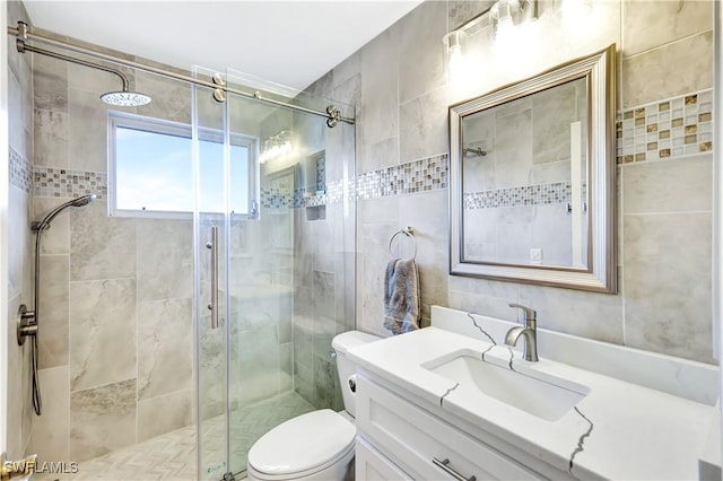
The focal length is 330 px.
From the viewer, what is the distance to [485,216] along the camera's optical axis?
136cm

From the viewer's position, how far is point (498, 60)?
4.31 ft

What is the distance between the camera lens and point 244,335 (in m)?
1.76

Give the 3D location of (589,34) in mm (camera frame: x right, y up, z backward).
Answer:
(740, 670, -1065)

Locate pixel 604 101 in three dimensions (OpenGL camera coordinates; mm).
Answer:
(759, 435, -1022)

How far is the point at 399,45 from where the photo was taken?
68.0 inches

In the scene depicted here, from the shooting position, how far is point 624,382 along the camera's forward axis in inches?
37.8

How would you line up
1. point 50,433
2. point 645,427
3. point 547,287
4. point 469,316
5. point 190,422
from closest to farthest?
point 645,427
point 547,287
point 469,316
point 50,433
point 190,422

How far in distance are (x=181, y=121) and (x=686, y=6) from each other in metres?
2.52

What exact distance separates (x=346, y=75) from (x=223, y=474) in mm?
2378

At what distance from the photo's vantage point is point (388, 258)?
1793 millimetres

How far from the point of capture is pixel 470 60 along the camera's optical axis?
140 centimetres

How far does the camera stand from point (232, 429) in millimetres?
1695

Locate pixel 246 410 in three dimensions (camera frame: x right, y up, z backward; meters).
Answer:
(-0.61, -0.90, -1.75)

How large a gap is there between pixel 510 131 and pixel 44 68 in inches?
96.3

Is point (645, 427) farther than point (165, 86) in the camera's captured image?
No

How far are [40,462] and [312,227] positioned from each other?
2.00 metres

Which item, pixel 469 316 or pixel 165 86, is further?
pixel 165 86

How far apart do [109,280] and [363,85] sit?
194 centimetres

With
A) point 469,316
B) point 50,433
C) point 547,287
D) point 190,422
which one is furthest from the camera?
point 190,422

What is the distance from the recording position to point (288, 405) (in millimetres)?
1917

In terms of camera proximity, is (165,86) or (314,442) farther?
(165,86)

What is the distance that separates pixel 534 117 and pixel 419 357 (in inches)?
38.4
